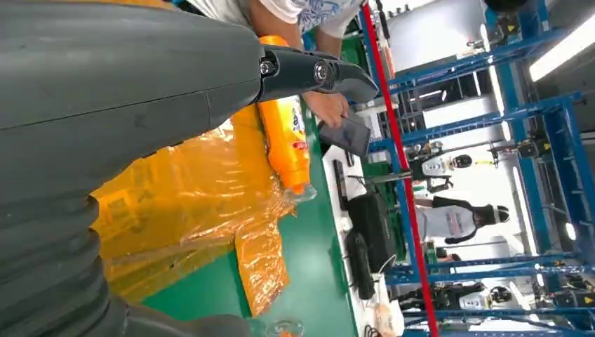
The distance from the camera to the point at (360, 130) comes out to 0.910 metres.
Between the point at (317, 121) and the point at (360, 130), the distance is 0.155 metres.
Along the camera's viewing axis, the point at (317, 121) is 0.830 metres out.
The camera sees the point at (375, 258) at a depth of 0.866 metres.
